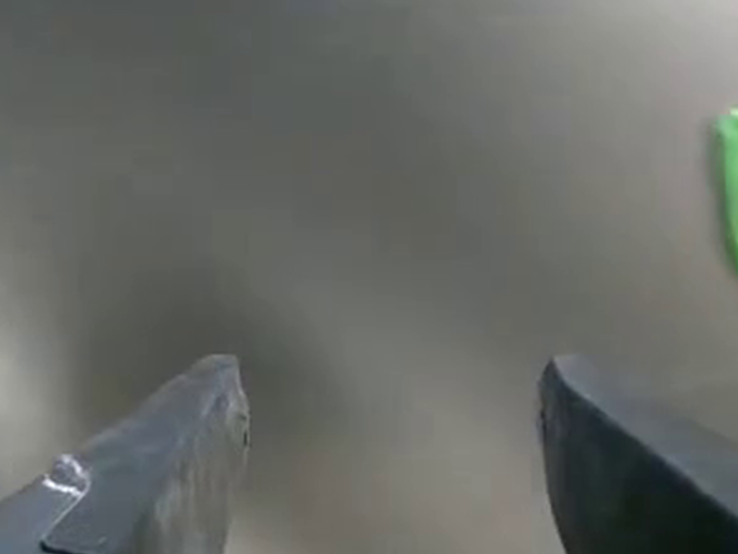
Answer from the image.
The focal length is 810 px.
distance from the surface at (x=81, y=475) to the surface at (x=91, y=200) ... 193 millimetres
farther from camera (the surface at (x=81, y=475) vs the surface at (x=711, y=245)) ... The surface at (x=711, y=245)
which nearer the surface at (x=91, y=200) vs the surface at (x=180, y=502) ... The surface at (x=180, y=502)
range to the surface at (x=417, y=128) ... 274 millimetres
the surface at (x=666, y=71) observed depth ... 296 millimetres
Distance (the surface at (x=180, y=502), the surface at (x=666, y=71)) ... 271 millimetres
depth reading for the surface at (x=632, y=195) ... 290 millimetres
